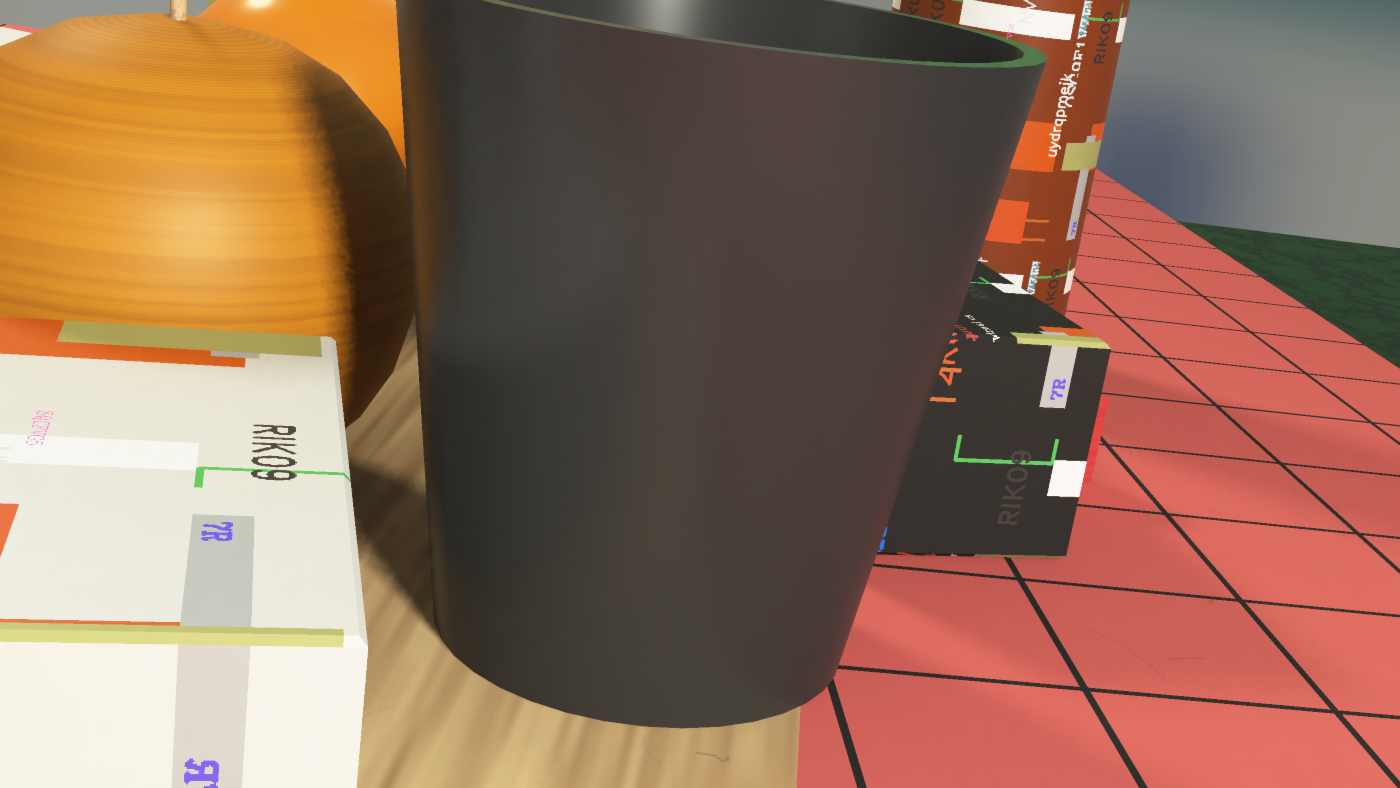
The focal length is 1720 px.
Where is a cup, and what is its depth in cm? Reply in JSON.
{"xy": [683, 326], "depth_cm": 20.0}
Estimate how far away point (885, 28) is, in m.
0.257
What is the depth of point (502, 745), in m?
0.216
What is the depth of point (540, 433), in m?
0.211
